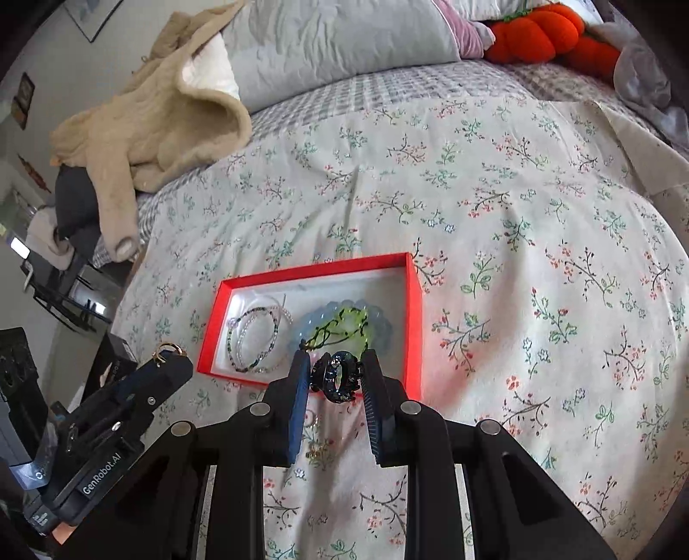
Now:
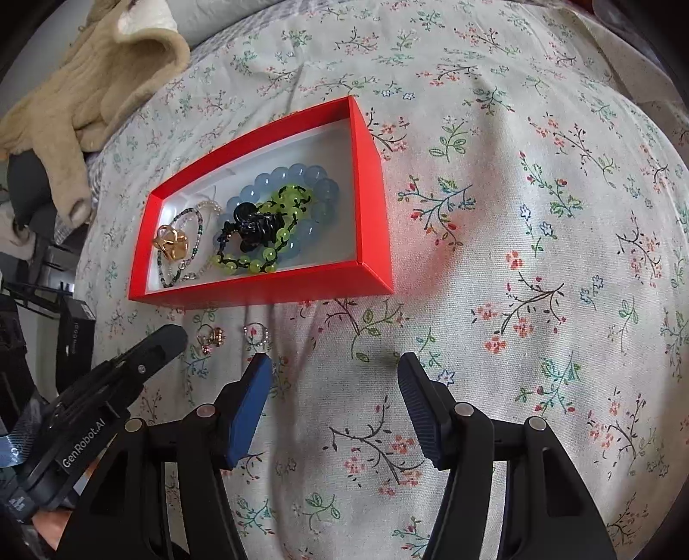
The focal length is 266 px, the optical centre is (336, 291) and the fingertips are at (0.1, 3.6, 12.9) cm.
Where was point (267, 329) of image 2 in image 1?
[317, 415]
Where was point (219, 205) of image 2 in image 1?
[291, 315]
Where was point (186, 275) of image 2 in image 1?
[258, 368]
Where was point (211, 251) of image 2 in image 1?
[283, 353]
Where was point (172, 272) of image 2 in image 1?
[243, 361]
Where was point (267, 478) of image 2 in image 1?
[297, 528]
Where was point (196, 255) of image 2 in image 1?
[269, 353]
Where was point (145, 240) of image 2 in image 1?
[217, 324]
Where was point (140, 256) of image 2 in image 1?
[211, 337]
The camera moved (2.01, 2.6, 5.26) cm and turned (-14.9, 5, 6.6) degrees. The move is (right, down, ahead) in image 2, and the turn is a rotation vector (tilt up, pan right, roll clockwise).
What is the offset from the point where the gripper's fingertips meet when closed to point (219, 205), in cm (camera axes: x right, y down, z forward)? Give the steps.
Match in image 1: (291, 315)
Lens distortion: too large to triangulate
Estimated depth: about 15.2 cm
Right of the camera: about -7.5 cm
Down from the camera: about -5.5 cm
Offset = (right, down, depth) - fingertips = (-7.5, -5.5, 15.2) - (0.1, 3.6, 12.9) = (-7.6, -9.1, 2.3) cm
Would the fingertips close on that exact spot? no
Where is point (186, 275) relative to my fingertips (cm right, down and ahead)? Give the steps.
Match in image 1: (258, 368)
Lens distortion: too large to triangulate
Estimated depth: about 15.0 cm
Right of the camera: about -9.6 cm
Down from the camera: about -1.1 cm
Offset = (right, down, depth) - fingertips = (-9.6, -1.1, 15.0) - (0.1, 3.6, 12.9) = (-9.7, -4.7, 2.1) cm
Would the fingertips close on that exact spot? no
